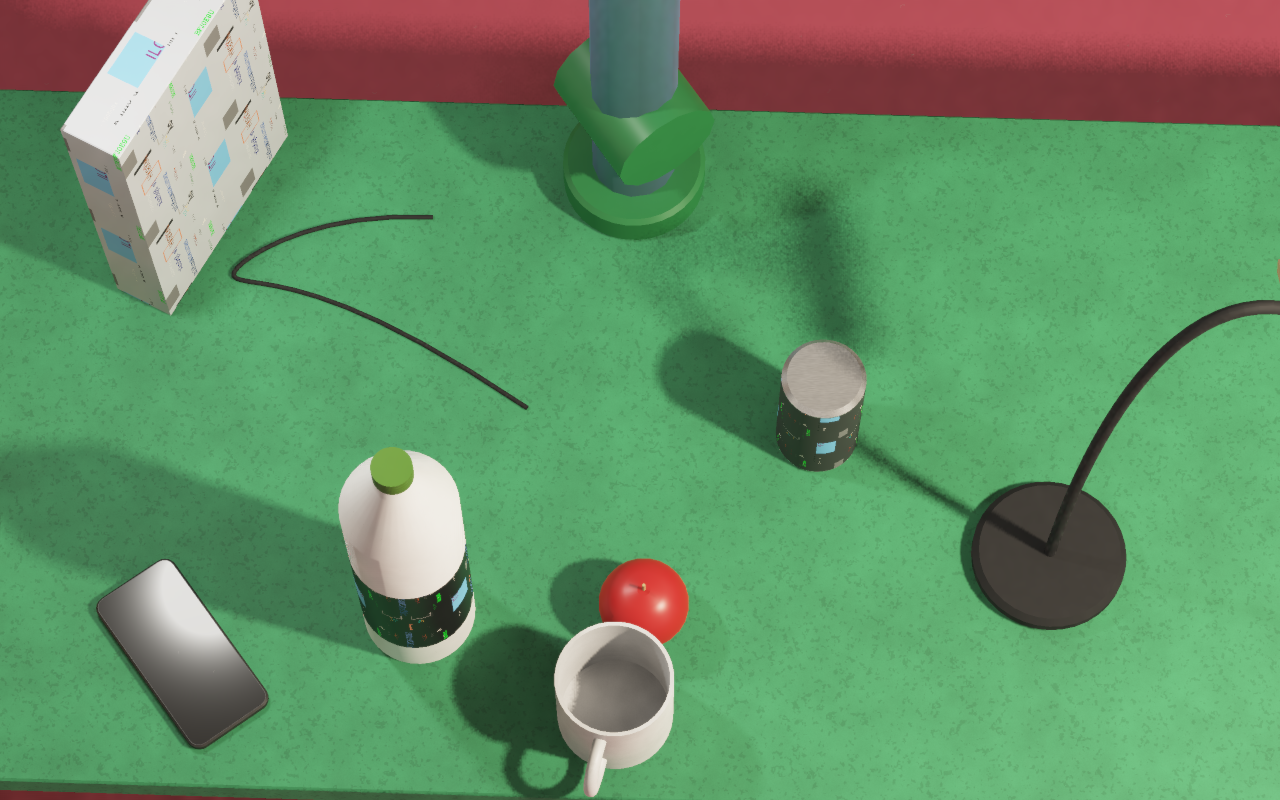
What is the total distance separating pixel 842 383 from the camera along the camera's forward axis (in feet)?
8.184

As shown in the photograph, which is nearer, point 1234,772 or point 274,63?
point 1234,772

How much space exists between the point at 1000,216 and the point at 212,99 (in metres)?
0.660

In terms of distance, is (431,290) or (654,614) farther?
(431,290)

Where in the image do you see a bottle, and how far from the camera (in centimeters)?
(408, 555), 231.7 centimeters

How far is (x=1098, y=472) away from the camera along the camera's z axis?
2597mm

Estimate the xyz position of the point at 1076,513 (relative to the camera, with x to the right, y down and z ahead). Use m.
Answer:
(0.346, 0.090, 2.564)

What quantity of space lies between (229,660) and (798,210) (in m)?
0.601

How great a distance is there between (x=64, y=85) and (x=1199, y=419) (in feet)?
4.751

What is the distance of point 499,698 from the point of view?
2.525m

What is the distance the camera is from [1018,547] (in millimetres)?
2553

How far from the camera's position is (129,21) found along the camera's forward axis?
3.544 m

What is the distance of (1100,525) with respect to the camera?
2560mm

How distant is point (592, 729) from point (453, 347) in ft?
1.246

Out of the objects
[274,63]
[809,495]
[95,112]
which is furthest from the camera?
[274,63]

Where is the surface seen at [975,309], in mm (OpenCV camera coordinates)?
(275, -74, 2652)

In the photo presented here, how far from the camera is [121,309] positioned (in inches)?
104.45

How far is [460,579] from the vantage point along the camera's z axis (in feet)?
7.957
